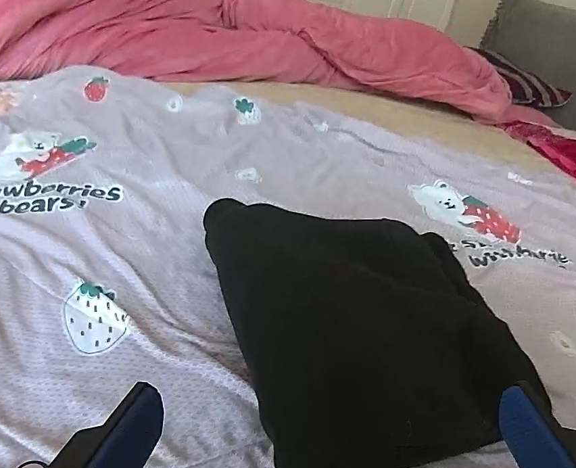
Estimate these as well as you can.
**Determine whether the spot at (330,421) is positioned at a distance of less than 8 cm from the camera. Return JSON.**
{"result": false}

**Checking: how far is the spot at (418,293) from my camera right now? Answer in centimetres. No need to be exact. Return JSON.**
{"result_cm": 27}

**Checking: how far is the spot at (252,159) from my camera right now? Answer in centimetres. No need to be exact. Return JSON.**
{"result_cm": 55}

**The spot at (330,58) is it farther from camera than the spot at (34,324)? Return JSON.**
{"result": true}

